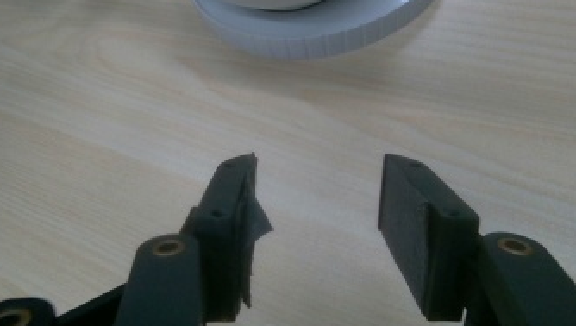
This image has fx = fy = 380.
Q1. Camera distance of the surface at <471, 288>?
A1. 0.073 meters or so.

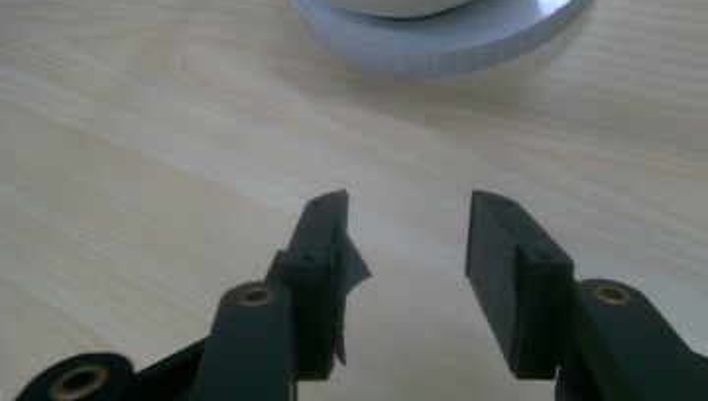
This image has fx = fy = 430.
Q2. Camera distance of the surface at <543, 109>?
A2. 0.180 meters or so.

